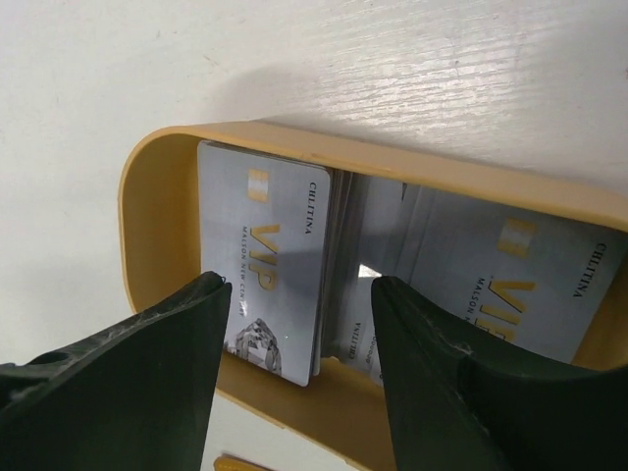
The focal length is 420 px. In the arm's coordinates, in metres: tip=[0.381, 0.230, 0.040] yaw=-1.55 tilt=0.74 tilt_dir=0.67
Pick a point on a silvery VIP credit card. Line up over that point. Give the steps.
Silvery VIP credit card: pixel (264, 193)
Where the gripper would land: (302, 283)
Offset right in the image: about -0.015 m
Offset up in the image: about 0.031 m
Image right, in the arm's axes = (cos(yaw), sin(yaw)) = (cos(-1.55), sin(-1.55)) = (0.021, -1.000)
Image up, in the arm's axes = (-sin(yaw), cos(yaw)) = (1.000, 0.021)
Move = offset right * image right + offset up * image up = -0.015 * (0.021, -1.000) + 0.031 * (1.000, 0.021) = (0.031, 0.016) m
Target = tip + move = (0.381, 0.230) + (0.031, 0.016) = (0.412, 0.246) m
Length of the move = sqrt(0.031^2 + 0.016^2) = 0.035 m
Already lined up (within 0.02 m)? 0.035 >= 0.02, so no
